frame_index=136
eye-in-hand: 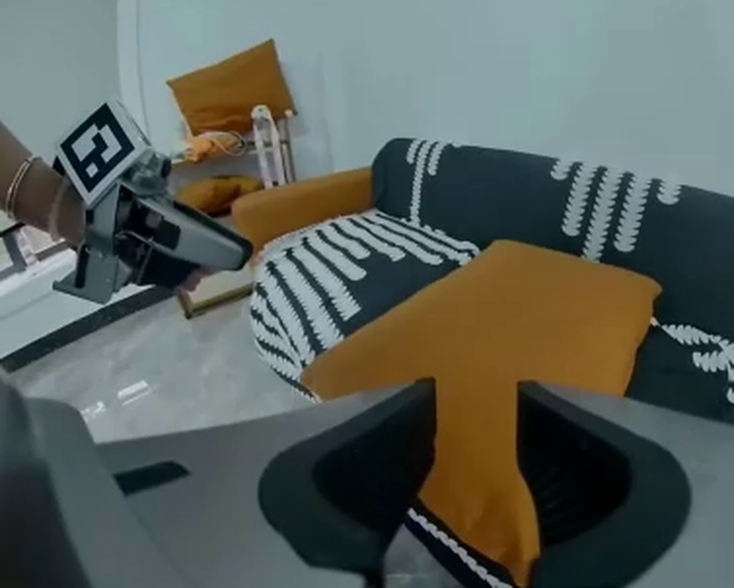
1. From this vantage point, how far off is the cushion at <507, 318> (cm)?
About 41.0 cm.
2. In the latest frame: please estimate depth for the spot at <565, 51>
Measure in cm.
About 44.0 cm.
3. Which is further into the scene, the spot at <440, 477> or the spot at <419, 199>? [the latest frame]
The spot at <419, 199>.
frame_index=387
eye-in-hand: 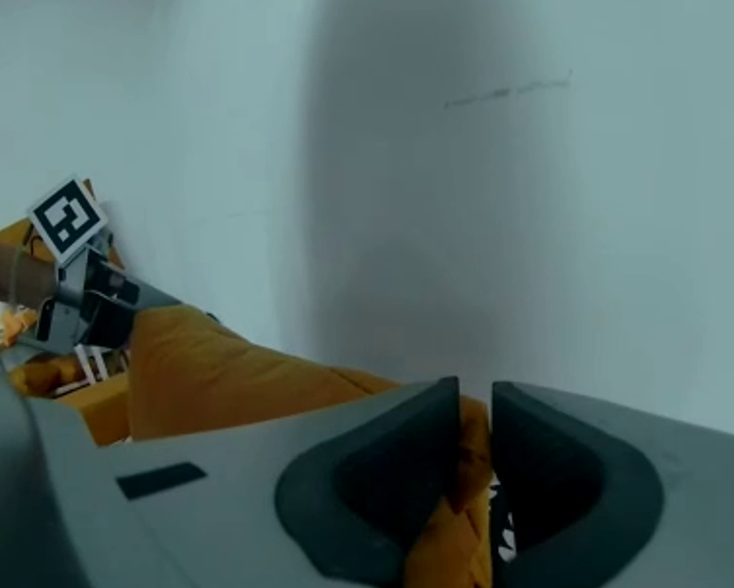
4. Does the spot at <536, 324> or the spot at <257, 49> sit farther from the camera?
The spot at <257, 49>.
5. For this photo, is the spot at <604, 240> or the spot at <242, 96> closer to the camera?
The spot at <604, 240>.
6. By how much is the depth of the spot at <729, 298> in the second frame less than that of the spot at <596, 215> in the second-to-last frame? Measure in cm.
41.6 cm.
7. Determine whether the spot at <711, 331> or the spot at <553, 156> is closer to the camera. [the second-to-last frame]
The spot at <711, 331>.
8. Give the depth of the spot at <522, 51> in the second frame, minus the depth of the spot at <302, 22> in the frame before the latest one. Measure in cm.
-109.8 cm.
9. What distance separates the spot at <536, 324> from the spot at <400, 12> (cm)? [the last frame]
About 29.4 cm.
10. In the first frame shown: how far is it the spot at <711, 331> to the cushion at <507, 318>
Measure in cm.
About 46.7 cm.
